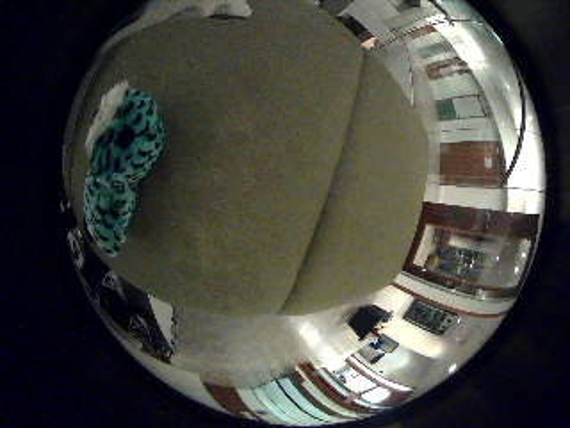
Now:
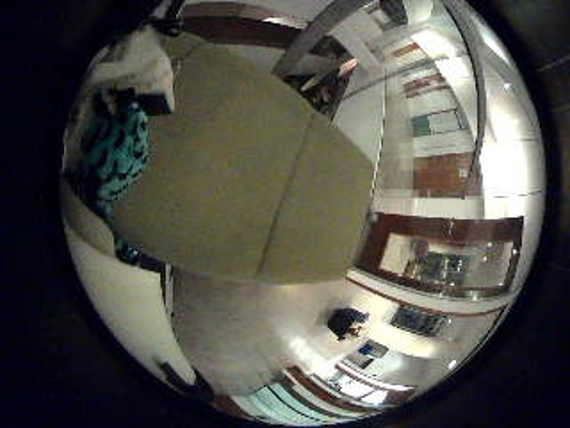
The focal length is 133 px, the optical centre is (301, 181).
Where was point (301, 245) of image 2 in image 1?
[357, 252]
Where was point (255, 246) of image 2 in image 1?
[279, 268]
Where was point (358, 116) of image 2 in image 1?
hidden
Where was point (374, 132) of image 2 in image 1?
hidden
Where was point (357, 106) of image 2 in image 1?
hidden
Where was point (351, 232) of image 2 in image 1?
[407, 225]
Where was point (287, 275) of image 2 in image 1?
[329, 299]
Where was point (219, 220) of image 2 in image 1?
[191, 212]
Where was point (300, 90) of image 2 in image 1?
hidden
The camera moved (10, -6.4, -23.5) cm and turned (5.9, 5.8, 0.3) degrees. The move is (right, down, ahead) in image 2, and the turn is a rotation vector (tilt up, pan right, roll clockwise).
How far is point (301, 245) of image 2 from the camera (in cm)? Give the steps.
Same point in image 1: (357, 252)
Lens distortion: too large to triangulate
Depth ~ 49.5 cm
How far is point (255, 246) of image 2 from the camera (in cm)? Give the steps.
Same point in image 1: (279, 268)
Lens distortion: too large to triangulate
Depth ~ 39.4 cm
